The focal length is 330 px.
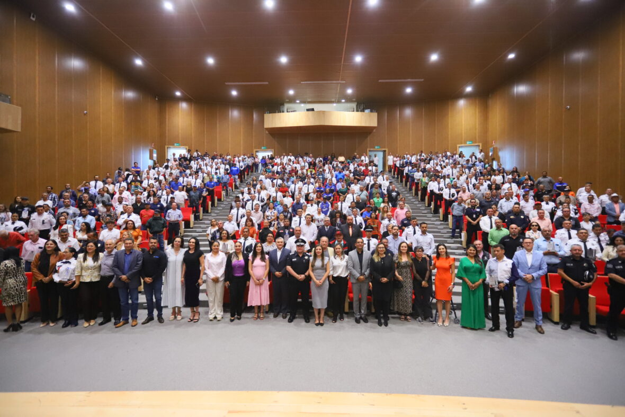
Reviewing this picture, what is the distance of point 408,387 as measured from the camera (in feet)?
11.6

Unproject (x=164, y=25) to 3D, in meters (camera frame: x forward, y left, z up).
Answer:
(10.46, 4.70, 5.81)

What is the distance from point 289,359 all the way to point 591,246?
18.8 ft

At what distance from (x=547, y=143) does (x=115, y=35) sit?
54.2ft

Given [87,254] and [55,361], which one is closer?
[55,361]

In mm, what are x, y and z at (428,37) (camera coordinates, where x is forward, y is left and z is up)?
(11344, -3988, 5895)

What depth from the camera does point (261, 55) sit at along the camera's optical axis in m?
13.1

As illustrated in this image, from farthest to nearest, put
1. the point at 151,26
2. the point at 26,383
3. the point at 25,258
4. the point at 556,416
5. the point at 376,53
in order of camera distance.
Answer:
the point at 376,53 > the point at 151,26 > the point at 25,258 > the point at 26,383 > the point at 556,416

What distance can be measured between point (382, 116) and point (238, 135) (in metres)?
9.38

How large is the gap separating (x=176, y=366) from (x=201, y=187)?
27.2ft

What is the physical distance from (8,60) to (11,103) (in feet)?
3.90

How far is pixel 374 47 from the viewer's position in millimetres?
12250

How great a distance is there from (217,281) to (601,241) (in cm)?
703

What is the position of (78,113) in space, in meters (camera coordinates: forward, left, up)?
(12.37, 8.78, 3.56)

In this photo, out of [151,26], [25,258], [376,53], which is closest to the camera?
[25,258]

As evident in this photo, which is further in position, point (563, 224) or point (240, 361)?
point (563, 224)

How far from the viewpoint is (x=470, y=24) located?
408 inches

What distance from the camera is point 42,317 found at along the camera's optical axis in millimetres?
5312

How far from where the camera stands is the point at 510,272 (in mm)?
5000

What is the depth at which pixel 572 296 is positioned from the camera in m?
5.17

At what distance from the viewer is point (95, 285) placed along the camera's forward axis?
539cm

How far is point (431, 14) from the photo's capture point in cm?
979

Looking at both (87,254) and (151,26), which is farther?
(151,26)
